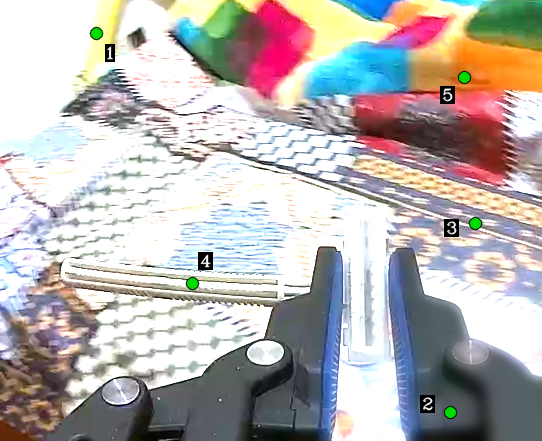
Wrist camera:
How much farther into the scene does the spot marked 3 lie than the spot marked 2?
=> 33.3 cm
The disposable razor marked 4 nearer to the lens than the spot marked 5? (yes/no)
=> yes
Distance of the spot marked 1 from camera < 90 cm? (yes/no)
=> no
